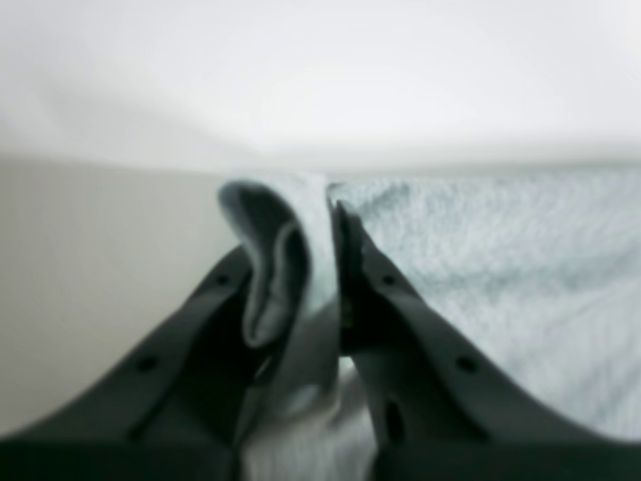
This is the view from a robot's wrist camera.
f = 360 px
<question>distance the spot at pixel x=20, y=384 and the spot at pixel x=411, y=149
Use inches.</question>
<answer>6.9</answer>
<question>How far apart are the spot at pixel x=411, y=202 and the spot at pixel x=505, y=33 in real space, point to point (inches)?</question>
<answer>4.6</answer>
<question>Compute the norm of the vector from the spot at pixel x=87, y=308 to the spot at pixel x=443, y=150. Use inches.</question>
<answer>6.4</answer>
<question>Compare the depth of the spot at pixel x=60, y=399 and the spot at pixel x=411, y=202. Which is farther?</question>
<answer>spot at pixel x=411, y=202</answer>
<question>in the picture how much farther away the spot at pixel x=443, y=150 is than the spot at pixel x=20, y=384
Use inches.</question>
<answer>2.2</answer>
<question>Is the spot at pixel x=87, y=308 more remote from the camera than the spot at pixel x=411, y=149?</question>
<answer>no</answer>
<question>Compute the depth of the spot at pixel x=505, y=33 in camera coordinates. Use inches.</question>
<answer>7.6</answer>
